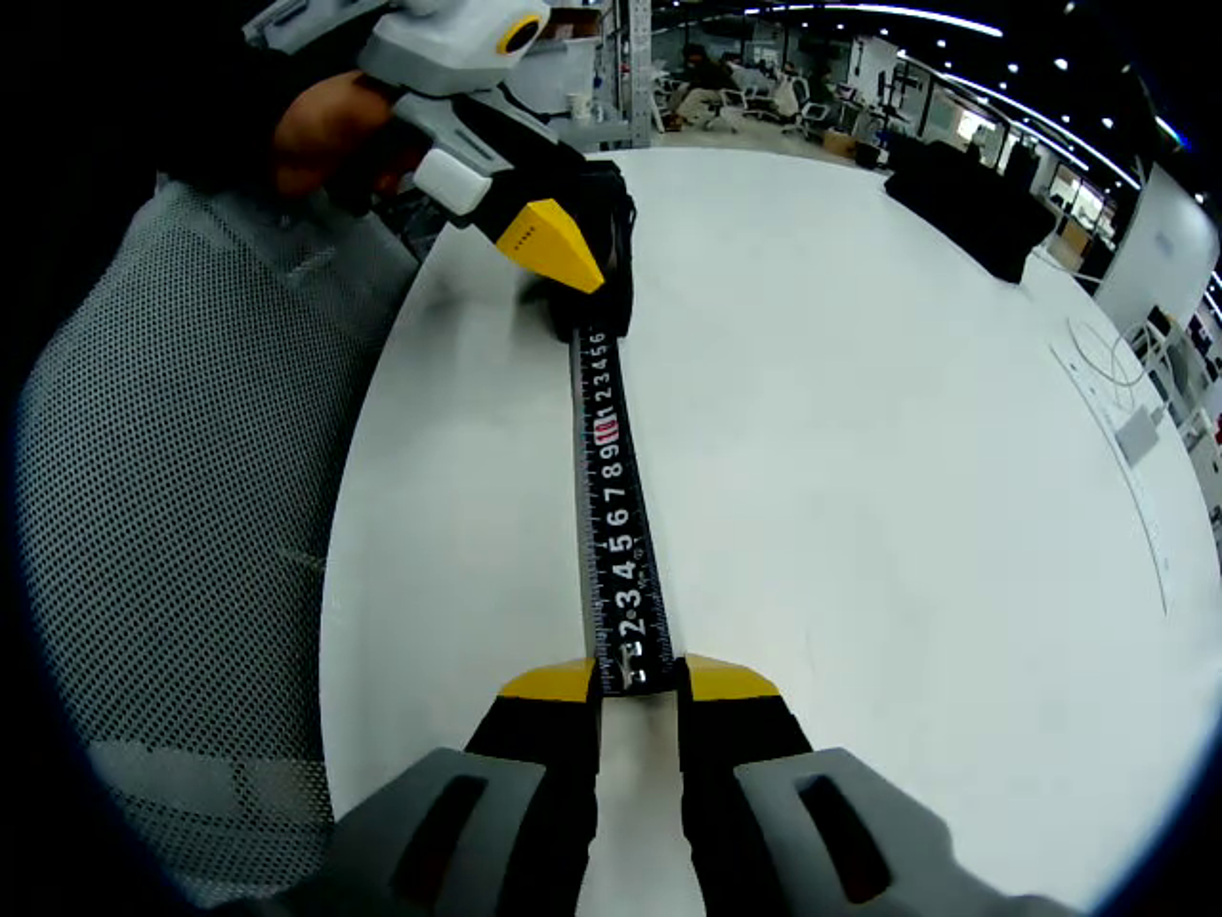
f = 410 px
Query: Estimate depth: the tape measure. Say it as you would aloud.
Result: thirteen centimetres
